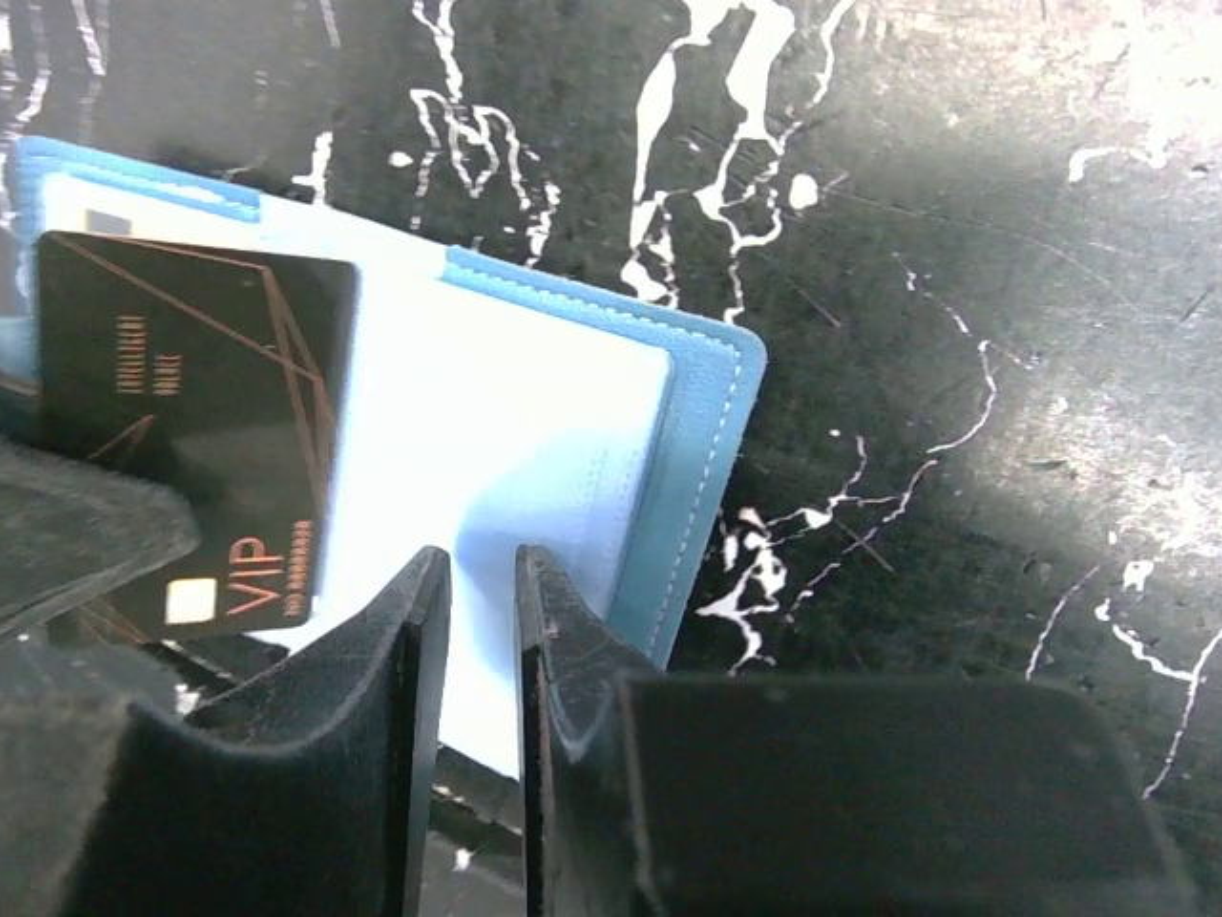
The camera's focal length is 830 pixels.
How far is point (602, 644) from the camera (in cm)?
9.6
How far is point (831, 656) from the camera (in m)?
0.14
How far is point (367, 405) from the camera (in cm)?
16.3
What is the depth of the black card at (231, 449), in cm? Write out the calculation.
Real span ≈ 5.3 cm
Edges: (43, 429), (334, 461)
Span in the image = sqrt((334 - 43)^2 + (461 - 429)^2) = 293 px
Depth = focal length * real span / span in the image = 830 * 5.3 / 293 = 15.0 cm
